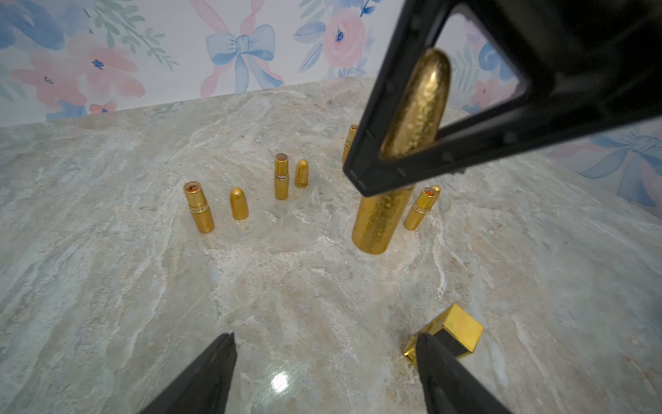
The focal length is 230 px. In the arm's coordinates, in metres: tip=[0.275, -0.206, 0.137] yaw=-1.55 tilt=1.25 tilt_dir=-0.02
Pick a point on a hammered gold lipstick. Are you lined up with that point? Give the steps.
Hammered gold lipstick: pixel (379, 222)
Spot straight below the gripper: (305, 395)
Error right in the image ~ 0.018 m
Error up in the image ~ 0.033 m
Image right, in the arm's axes = (cos(yaw), sin(yaw)) = (cos(-1.55), sin(-1.55)) = (0.021, -1.000)
Image up, in the arm's axes = (-sin(yaw), cos(yaw)) = (1.000, 0.021)
Move = error right * image right + error up * image up = 0.018 * (0.021, -1.000) + 0.033 * (1.000, 0.021) = (0.033, -0.017) m
Goal = tip + move = (0.275, -0.206) + (0.033, -0.017) = (0.308, -0.223) m
Length of the move = sqrt(0.033**2 + (-0.017)**2) = 0.037 m
Lined up (within 0.02 m)? 0.037 >= 0.02, so no
